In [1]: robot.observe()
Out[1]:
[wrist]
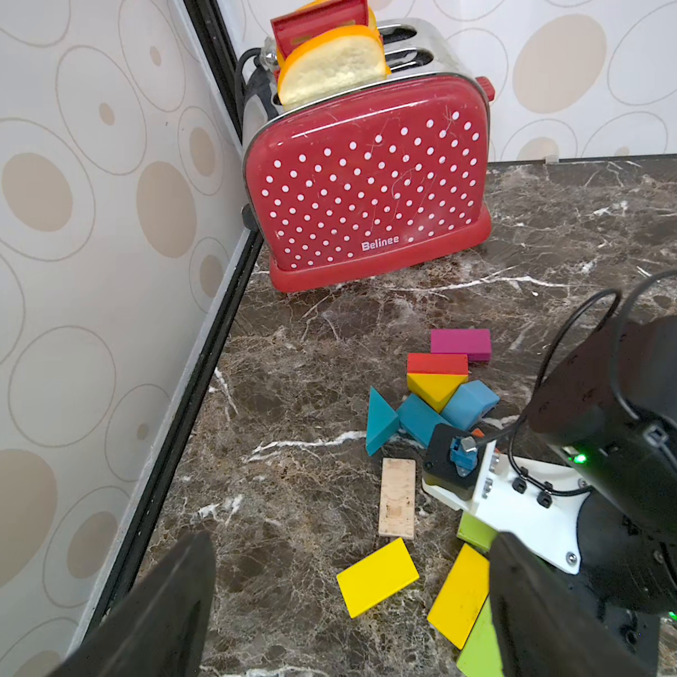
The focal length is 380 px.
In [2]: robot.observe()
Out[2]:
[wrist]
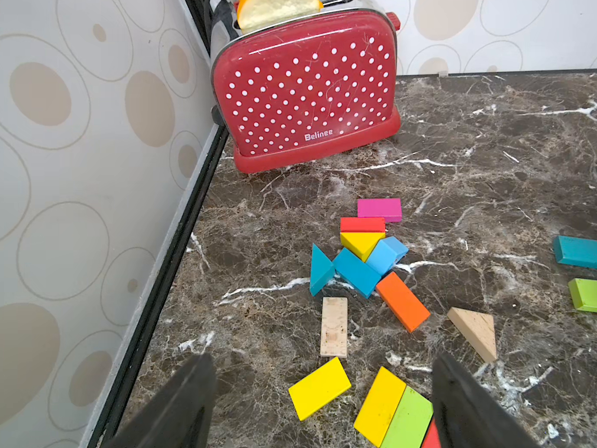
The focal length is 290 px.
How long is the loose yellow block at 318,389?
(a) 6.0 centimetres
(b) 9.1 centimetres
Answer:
(a) 6.0 centimetres
